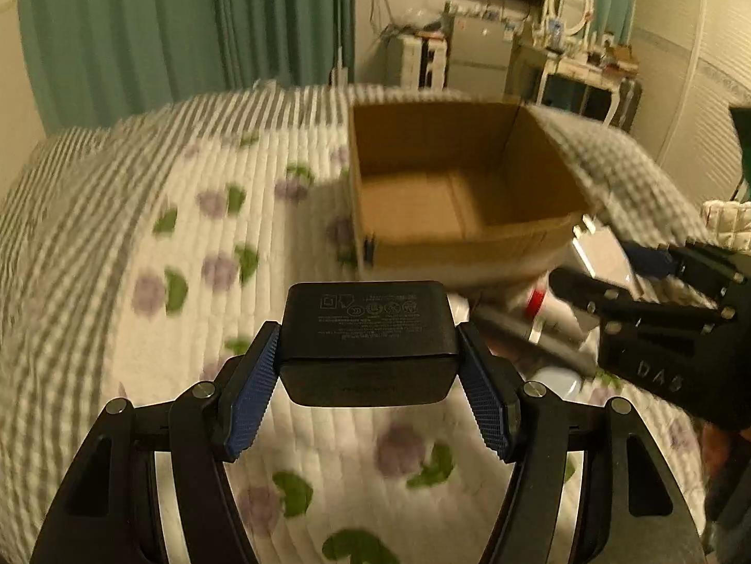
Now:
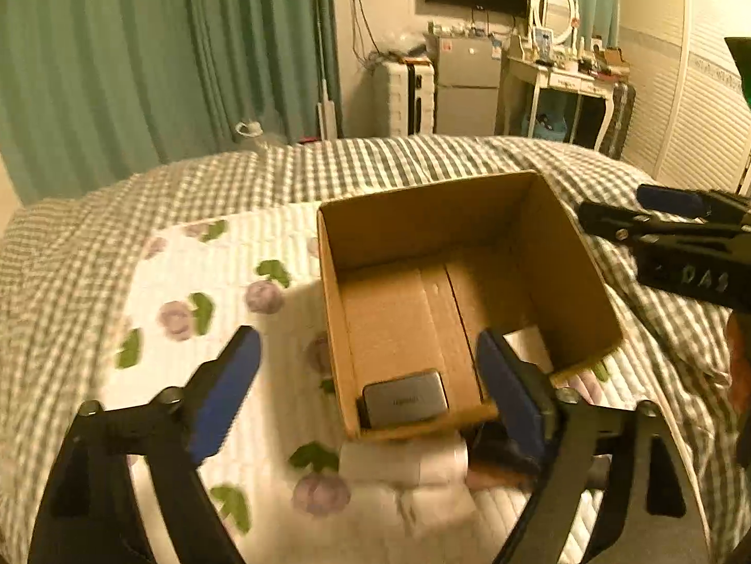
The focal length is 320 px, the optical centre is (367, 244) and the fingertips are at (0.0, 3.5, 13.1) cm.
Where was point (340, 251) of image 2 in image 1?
[364, 148]
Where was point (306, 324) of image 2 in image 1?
[326, 210]
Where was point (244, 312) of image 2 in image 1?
[273, 199]
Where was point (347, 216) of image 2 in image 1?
[371, 119]
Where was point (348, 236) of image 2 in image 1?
[370, 137]
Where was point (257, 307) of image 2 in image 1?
[285, 195]
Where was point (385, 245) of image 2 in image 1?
[399, 150]
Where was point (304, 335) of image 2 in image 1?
[325, 218]
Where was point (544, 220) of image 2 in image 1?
[527, 141]
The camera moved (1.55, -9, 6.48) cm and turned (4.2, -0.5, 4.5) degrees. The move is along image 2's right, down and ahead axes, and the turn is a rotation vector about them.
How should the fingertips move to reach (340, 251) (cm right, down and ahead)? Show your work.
In image 1: (364, 148)
Lens distortion: small
Without the rotation = (364, 148) rotated by (-4.2, 0.5, -4.5) degrees = (360, 173)
Parallax in y = 173 - 251 = -78 px
Pixels from centre = 173 - 244 = -71 px
Depth = (focal length * move down - pixels from centre * move ahead) / parallax = (320 * (-9) - (-71) * 6.48) / (-78) = (-2880 - (-460.08)) / (-78) = -2419.92 / (-78) = 31.0 cm
Right of the camera = (x - centre x) * depth / focal length = (340 - 367) * 31.0 / 320 = -2.6 cm
Down from the camera = (y - centre y) * depth / focal length = (251 - 244) * 31.0 / 320 = 0.7 cm
From the fingertips = (right, down, depth) - fingertips = (-2.6, 0.7, 31.0) - (0.0, 3.5, 13.1) = (-2.6, -2.8, 17.9) cm
If I closed now, would that point be between the fingertips? no
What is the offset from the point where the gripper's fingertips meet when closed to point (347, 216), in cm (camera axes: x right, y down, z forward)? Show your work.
In image 1: (371, 119)
Lens distortion: too large to triangulate
Depth ~ 27.7 cm
Right of the camera = (x - centre x) * depth / focal length = (347 - 367) * 27.7 / 320 = -1.7 cm
Down from the camera = (y - centre y) * depth / focal length = (216 - 244) * 27.7 / 320 = -2.4 cm
From the fingertips = (right, down, depth) - fingertips = (-1.7, -2.4, 27.7) - (0.0, 3.5, 13.1) = (-1.7, -5.9, 14.6) cm
If I closed now, would that point be between the fingertips? no
